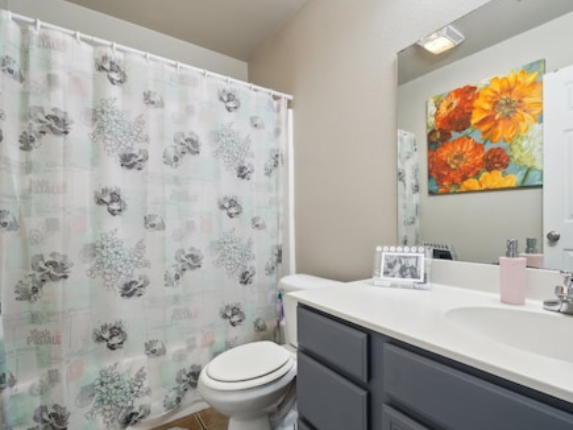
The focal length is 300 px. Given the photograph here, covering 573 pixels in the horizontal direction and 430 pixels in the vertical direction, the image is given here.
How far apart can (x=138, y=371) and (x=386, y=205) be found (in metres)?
1.49

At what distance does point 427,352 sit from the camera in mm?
641

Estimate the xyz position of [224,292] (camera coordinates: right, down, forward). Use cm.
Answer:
(-35, 46, 179)

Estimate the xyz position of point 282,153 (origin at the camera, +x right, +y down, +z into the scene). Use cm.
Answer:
(-1, -41, 202)

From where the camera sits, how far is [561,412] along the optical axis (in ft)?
1.38

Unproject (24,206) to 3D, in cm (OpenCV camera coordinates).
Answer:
(-109, -3, 139)

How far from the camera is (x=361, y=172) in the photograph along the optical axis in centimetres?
150

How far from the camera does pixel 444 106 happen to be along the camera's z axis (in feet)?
3.80

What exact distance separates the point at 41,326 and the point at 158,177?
829 millimetres

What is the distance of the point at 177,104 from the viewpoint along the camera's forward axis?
1.71 meters

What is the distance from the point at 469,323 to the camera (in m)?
0.83

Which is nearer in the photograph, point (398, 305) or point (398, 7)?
point (398, 305)

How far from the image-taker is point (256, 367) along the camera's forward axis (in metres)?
1.30

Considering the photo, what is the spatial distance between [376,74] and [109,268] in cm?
160

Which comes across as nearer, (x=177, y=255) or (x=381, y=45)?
(x=381, y=45)

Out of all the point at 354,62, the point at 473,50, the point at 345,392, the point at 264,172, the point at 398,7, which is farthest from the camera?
the point at 264,172

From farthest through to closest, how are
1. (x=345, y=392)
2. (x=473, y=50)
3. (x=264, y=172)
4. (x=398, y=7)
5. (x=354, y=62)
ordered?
(x=264, y=172) → (x=354, y=62) → (x=398, y=7) → (x=473, y=50) → (x=345, y=392)

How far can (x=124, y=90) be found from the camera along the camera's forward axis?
1.60 m

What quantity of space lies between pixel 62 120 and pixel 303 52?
4.45ft

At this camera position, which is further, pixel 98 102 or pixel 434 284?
pixel 98 102

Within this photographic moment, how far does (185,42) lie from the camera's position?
92.9 inches

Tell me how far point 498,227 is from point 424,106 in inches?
23.3

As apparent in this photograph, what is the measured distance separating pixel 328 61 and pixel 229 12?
79 cm
